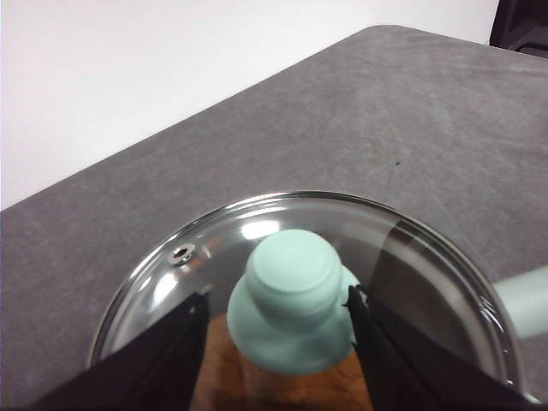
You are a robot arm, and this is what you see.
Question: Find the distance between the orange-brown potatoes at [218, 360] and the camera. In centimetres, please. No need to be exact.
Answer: 15 cm

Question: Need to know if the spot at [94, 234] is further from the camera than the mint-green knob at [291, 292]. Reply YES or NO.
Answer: YES

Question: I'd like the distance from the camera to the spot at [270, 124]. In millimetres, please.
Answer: 530 mm

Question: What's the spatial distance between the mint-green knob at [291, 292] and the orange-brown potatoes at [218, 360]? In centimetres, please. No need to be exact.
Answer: 6 cm

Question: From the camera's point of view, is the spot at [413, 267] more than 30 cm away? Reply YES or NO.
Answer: NO

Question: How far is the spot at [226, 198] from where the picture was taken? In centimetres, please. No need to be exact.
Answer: 43 cm

